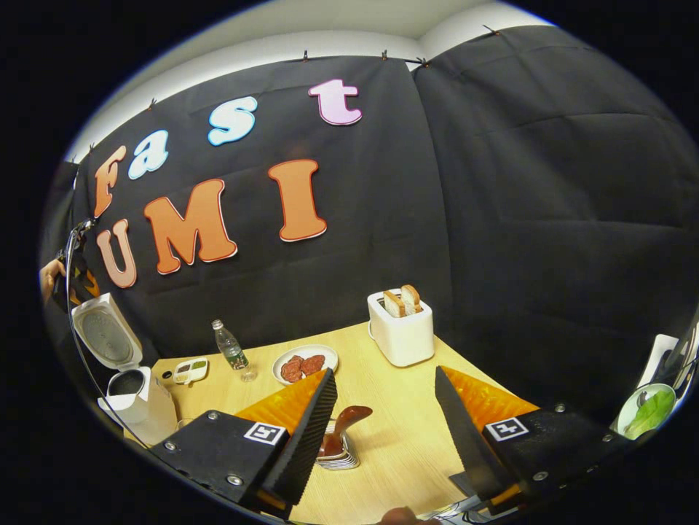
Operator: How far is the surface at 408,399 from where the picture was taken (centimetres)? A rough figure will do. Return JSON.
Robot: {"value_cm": 41}
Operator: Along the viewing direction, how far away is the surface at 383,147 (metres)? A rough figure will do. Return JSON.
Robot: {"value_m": 0.77}
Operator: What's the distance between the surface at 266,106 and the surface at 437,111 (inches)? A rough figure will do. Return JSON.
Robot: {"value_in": 26}
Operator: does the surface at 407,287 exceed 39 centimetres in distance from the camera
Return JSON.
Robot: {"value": true}
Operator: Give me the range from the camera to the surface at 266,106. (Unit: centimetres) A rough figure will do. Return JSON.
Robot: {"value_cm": 65}
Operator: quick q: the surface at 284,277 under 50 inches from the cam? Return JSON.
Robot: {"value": true}
